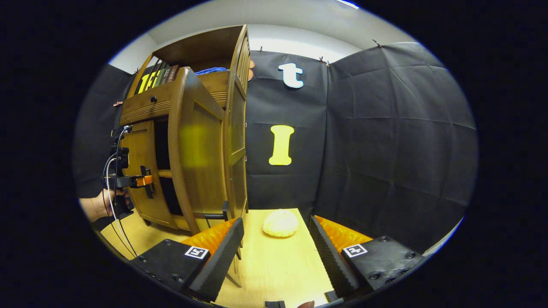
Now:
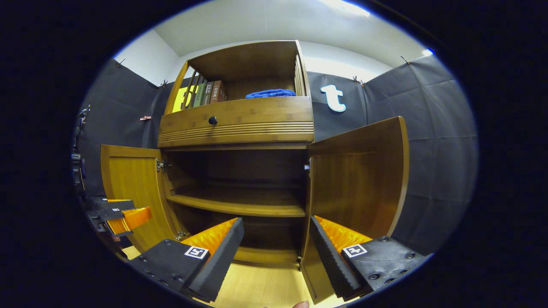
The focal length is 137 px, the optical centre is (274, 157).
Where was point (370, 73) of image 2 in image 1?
[340, 55]
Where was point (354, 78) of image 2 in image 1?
[320, 58]
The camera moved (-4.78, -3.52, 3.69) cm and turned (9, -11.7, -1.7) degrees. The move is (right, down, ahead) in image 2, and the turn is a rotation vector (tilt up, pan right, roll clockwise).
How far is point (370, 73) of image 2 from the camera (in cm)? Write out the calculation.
Match in image 1: (340, 55)
Lens distortion: too large to triangulate
Depth ≈ 64.1 cm
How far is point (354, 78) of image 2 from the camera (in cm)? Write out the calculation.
Match in image 1: (320, 58)
Lens distortion: too large to triangulate
Depth ≈ 62.7 cm
